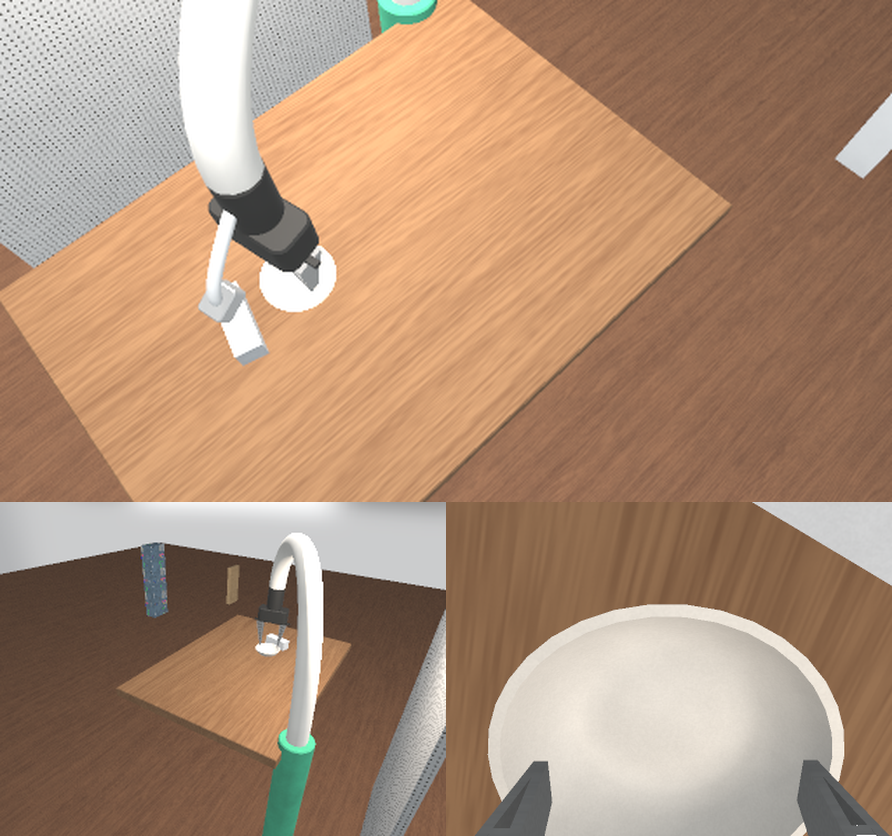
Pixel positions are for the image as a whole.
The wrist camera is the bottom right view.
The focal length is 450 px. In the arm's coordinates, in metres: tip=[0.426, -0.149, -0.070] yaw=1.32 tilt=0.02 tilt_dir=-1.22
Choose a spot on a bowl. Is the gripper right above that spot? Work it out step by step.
Bowl: pixel (667, 741)
Spot straight below the gripper: (673, 710)
Gap right in the image ≈ -0.001 m
Gap up in the image ≈ -0.012 m
Image right, in the arm's axes = (cos(yaw), sin(yaw)) = (cos(1.32), sin(1.32)) = (0.248, 0.969)
Image up, in the arm's axes = (-sin(yaw), cos(yaw)) = (-0.969, 0.248)
Move = gap right × image right + gap up × image up = -0.001 × (0.248, 0.969) + (-0.012) × (-0.969, 0.248) = (0.011, -0.004) m
Goal = tip + move = (0.426, -0.149) + (0.011, -0.004) = (0.437, -0.153) m
Distance to move = √(0.011² + (-0.004)²) = 0.012 m
Lined up (within 0.02 m)? 0.012 < 0.02, so yes
